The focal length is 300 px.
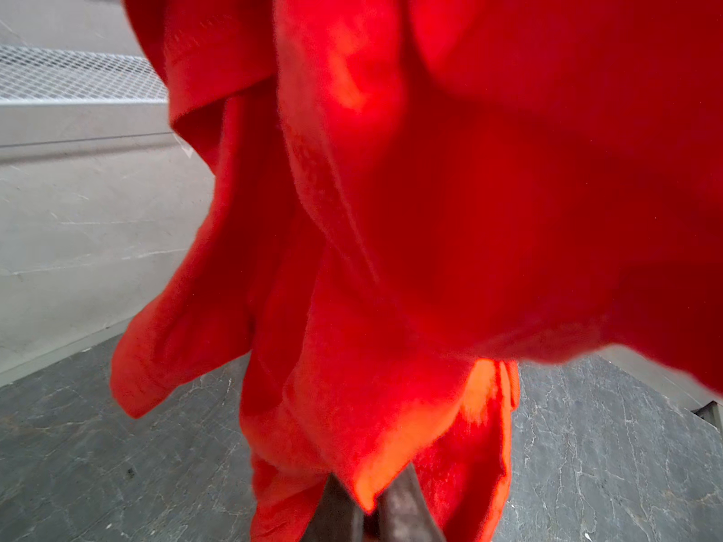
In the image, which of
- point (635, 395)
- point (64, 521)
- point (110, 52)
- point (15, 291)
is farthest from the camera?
point (635, 395)

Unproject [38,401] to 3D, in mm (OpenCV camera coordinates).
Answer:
(-345, 131, 346)

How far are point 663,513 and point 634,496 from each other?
3.2 centimetres

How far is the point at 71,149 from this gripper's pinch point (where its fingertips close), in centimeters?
43.8

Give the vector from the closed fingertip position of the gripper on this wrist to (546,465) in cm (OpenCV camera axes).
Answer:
(22.9, 18.1, 28.4)

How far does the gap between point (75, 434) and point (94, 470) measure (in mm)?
47

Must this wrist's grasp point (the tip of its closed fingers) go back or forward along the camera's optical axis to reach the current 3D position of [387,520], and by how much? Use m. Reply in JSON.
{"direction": "back", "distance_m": 0.033}

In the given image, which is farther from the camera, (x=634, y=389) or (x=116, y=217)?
(x=634, y=389)

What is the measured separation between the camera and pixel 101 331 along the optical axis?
1.384 ft

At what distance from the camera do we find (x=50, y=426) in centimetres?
33.1

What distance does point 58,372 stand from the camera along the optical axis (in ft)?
1.217

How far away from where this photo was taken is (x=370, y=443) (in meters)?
0.070

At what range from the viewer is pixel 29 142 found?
314 millimetres

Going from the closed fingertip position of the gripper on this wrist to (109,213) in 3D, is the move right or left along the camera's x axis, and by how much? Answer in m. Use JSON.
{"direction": "left", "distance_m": 0.324}

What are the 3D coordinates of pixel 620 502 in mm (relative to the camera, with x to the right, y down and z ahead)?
(310, 258, 361)

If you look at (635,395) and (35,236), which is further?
(635,395)

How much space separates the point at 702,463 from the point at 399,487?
0.616 meters

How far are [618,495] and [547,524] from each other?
11.4cm

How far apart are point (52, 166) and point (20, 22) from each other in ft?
0.408

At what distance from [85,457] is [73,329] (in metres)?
0.182

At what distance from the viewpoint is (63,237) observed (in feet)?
1.229

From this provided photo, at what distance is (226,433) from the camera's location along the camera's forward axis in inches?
13.80

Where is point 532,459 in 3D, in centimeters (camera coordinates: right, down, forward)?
(21.5, 22.1, 38.3)

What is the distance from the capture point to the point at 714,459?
16.61 inches

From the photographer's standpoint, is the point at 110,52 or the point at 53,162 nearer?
the point at 110,52

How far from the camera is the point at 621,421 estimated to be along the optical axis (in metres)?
0.445

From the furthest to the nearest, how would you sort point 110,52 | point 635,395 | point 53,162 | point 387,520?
point 635,395, point 53,162, point 110,52, point 387,520
